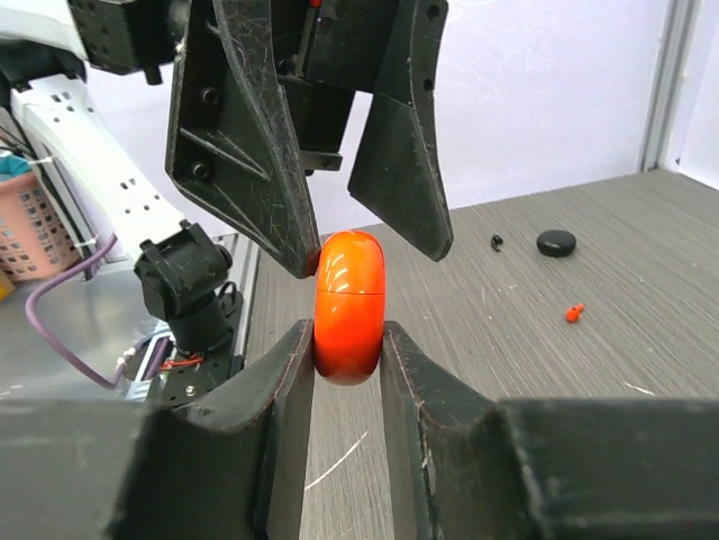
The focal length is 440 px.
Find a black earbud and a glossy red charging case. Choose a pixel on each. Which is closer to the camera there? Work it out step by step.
Black earbud: pixel (495, 239), depth ~ 62.7 cm
Glossy red charging case: pixel (348, 305), depth ~ 12.1 cm
Depths: 12.1 < 62.7
Answer: glossy red charging case
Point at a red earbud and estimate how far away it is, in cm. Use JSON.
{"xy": [575, 312], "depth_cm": 46.9}
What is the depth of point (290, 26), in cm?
18.0
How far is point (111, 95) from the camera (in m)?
0.659
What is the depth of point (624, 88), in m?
0.723
